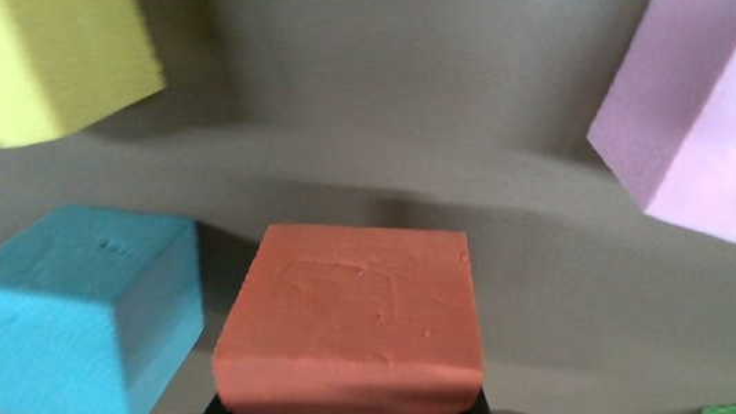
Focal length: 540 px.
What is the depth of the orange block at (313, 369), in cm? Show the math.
Real size ≈ 6.0 cm
Edge pixels: (214, 369), (481, 369)
Apparent size = 481 − 214 = 267 px
Depth = focal length × real size ÷ apparent size = 540 × 6.0 ÷ 267 = 12.1 cm
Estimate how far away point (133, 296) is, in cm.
18.5
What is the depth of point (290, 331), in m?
0.12
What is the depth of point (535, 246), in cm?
20.7
